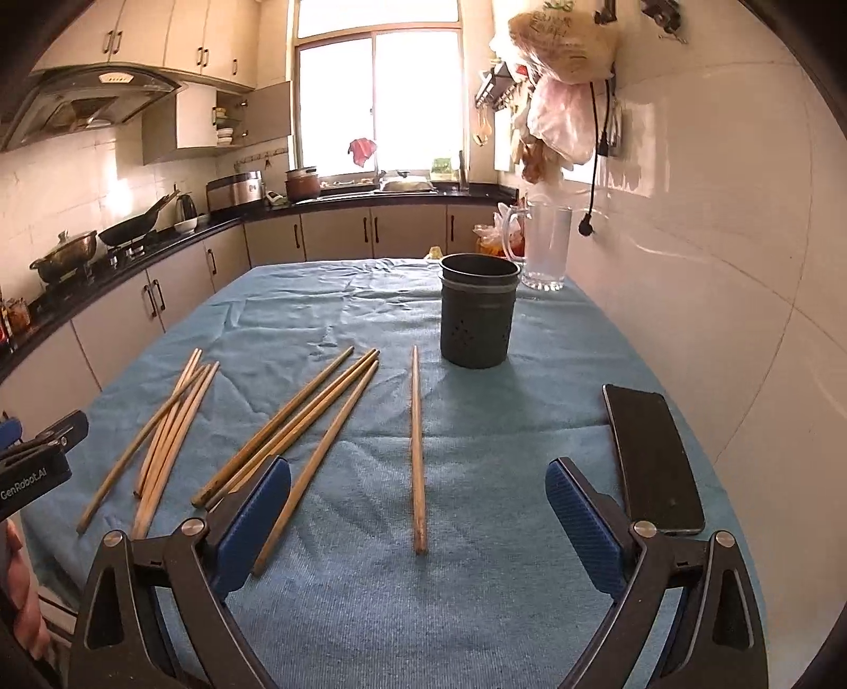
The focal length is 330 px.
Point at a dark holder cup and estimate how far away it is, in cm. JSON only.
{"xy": [477, 283], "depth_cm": 28.0}
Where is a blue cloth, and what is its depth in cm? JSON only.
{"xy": [501, 603], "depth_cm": 14.0}
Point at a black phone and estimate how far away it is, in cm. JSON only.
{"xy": [660, 489], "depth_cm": 17.9}
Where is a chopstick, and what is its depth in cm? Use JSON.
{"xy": [245, 453], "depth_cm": 22.5}
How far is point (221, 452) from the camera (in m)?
0.23
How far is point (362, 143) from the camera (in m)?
1.54
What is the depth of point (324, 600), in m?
0.14
